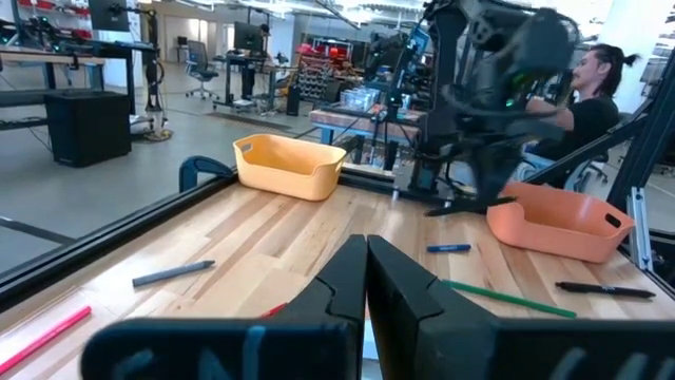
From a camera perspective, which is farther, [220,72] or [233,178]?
[220,72]

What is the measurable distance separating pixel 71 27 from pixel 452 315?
4.397 meters

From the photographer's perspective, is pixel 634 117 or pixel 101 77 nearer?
pixel 634 117

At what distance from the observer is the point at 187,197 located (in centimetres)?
54.7

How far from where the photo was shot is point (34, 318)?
0.298m

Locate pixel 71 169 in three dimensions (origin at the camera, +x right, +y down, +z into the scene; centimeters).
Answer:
(-223.7, -19.6, 281.7)

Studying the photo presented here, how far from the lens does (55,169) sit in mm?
2773

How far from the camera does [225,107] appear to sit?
516.4 cm

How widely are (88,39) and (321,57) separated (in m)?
2.575

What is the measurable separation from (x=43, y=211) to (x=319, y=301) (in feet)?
9.172

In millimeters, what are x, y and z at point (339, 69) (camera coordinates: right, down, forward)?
(-8, -1664, 4591)

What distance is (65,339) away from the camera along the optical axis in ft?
0.929

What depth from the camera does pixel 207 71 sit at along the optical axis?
15.116 feet

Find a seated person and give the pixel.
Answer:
(591, 95)

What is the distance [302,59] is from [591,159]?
4459 millimetres

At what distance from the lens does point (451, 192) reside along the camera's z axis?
2.341 feet

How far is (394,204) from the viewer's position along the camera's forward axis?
2.233 feet

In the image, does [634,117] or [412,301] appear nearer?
[412,301]
